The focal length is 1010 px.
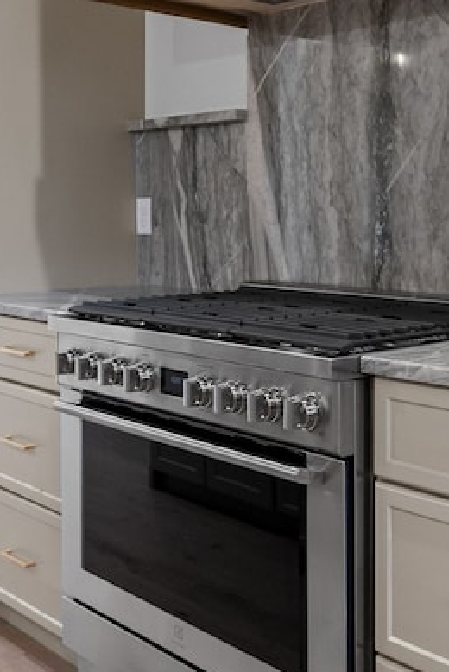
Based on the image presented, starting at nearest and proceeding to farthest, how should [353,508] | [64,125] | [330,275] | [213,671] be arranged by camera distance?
[353,508] → [213,671] → [330,275] → [64,125]

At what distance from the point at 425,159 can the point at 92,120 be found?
3.97ft

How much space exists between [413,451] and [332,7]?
130cm

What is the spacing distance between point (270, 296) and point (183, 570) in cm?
76

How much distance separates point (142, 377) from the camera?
82.2 inches

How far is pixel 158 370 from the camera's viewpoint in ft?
6.74

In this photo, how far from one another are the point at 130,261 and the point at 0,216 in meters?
0.49

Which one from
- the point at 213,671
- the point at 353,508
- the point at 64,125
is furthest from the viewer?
the point at 64,125

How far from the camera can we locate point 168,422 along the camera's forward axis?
2.07m

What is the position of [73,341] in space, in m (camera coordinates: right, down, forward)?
(-0.34, 0.01, 2.32)

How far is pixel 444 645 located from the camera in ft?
5.30

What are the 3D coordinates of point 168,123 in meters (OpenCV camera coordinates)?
(-0.17, -0.64, 3.01)

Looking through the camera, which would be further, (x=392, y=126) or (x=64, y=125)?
(x=64, y=125)

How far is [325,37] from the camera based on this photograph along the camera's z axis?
2477mm

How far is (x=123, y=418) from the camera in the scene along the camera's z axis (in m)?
2.17

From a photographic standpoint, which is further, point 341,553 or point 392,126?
point 392,126

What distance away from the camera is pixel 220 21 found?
2.63 m

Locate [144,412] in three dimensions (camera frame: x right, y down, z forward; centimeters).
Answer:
(-16, 15, 214)

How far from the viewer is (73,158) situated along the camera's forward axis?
3038 mm

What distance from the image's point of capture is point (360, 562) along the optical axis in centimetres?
172

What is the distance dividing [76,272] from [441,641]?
70.1 inches

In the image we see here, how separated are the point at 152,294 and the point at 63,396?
68cm

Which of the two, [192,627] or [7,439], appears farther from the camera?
[7,439]
